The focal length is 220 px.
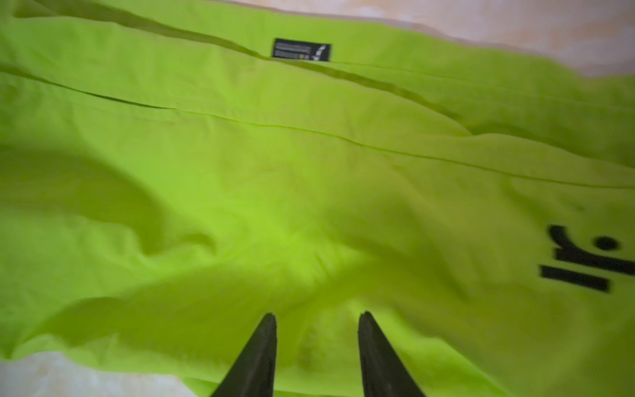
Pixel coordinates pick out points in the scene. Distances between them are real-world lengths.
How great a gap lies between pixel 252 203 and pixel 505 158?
153 mm

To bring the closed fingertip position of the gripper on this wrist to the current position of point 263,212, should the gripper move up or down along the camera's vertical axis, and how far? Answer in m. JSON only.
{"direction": "up", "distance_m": 0.042}

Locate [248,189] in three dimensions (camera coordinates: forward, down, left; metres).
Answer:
(0.143, -0.006, 0.043)

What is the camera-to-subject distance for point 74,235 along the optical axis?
158 mm

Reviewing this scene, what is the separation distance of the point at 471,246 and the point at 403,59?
11.4 centimetres

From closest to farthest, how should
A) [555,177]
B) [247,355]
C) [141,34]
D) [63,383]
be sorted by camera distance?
[247,355] < [555,177] < [141,34] < [63,383]

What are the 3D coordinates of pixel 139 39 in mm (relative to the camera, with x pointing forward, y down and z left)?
(150, -101, 119)

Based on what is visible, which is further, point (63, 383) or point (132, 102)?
point (63, 383)

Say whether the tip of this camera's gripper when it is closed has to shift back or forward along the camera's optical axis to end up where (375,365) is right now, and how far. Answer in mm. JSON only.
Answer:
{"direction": "back", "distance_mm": 27}

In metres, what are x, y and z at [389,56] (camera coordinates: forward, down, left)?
(0.135, -0.081, -0.045)

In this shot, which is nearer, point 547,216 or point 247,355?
point 247,355

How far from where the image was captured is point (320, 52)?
0.462ft

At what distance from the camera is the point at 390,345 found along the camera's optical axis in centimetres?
7.4

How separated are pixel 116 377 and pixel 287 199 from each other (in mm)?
234

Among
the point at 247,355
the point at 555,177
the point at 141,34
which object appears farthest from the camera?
the point at 141,34

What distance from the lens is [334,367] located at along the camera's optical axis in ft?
0.462

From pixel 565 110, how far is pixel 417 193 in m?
0.087

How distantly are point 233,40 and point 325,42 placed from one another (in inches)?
2.43

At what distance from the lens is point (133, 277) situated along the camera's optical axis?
161mm

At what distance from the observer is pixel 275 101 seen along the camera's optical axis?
143 mm

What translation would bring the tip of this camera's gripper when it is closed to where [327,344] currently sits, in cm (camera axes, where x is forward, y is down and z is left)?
(4.8, 3.6, -0.9)

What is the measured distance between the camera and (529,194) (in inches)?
5.03

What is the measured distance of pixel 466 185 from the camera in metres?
0.133

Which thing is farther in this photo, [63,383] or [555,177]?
[63,383]

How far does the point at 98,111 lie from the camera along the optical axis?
0.516ft

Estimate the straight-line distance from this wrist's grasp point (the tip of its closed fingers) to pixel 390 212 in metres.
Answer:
0.078

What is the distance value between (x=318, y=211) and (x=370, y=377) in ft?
0.282
